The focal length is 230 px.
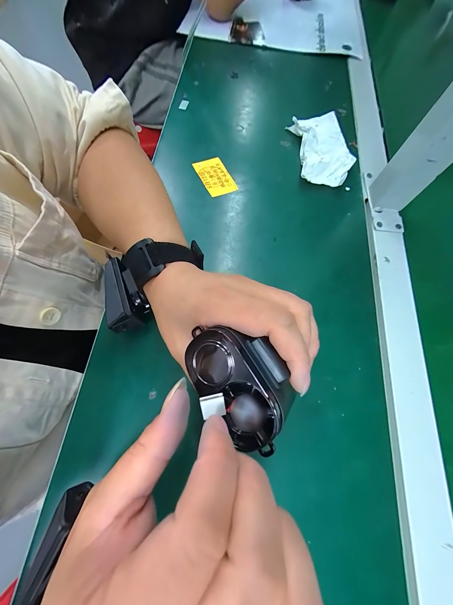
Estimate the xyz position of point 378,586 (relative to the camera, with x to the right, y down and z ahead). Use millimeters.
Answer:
(118, 219, 174)

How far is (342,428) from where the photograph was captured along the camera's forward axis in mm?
216

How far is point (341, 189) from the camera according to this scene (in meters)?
0.312

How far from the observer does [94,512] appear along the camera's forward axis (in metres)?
0.094

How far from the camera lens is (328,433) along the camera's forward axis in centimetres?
21.3

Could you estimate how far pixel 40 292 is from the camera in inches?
7.01

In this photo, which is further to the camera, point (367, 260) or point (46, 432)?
point (367, 260)

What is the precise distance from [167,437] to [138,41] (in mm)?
800

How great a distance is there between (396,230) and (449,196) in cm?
19.6

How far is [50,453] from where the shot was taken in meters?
0.254

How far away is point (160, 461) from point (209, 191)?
11.76 inches

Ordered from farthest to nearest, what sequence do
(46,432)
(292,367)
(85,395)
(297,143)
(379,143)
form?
(379,143) → (297,143) → (85,395) → (46,432) → (292,367)

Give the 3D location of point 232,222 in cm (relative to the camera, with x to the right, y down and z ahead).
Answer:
(0.8, -10.0, 28.5)

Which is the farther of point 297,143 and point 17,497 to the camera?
point 297,143

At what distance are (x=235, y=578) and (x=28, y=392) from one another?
0.177 meters

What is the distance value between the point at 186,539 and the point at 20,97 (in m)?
0.303

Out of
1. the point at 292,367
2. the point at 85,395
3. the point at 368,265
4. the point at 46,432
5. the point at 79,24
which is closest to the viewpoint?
the point at 292,367

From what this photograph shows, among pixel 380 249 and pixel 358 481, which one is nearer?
pixel 358 481

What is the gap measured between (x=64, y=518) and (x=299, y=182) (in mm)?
394

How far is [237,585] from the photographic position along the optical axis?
6.5 centimetres

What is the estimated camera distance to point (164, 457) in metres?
0.103

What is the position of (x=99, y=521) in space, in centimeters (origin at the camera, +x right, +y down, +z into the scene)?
(-5.1, 8.8, 9.1)

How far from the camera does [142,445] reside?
104 mm
